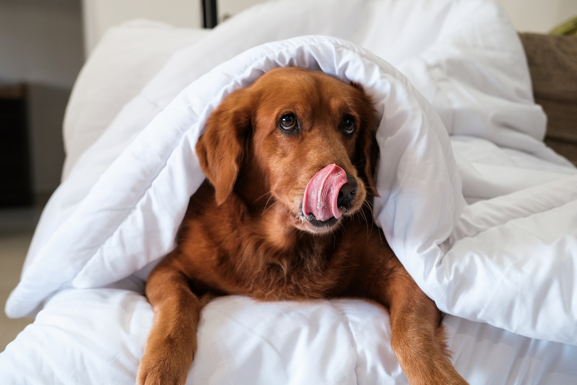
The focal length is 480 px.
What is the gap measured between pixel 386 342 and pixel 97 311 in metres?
0.68

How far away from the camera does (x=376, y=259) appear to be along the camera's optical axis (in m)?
1.32

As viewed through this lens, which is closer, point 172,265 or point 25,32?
point 172,265

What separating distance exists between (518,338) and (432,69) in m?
1.14

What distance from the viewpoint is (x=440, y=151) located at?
1.25m

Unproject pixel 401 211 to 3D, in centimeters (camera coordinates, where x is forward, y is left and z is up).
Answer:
(122, -29, -5)

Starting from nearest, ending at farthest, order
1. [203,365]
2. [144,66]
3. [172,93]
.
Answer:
1. [203,365]
2. [172,93]
3. [144,66]

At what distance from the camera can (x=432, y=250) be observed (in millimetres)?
1144

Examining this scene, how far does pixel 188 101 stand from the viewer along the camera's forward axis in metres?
1.34

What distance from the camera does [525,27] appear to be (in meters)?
3.85

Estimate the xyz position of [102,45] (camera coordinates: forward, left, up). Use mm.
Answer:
(2498, 977, 767)

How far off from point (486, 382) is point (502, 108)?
4.02 ft

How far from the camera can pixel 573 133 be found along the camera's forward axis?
7.53ft

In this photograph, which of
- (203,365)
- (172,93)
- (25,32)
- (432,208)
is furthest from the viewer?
(25,32)

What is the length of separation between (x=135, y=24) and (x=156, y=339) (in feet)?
6.70

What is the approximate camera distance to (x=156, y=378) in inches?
37.1

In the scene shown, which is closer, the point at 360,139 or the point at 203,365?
the point at 203,365

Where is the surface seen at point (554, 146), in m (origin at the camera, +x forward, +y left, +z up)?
(2.31, -1.29, 0.22)

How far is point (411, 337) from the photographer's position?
105 centimetres

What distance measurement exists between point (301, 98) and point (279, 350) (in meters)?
0.63

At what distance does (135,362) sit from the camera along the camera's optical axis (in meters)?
1.01

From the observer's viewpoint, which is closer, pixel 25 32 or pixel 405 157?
pixel 405 157

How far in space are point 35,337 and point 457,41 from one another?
1.85 metres
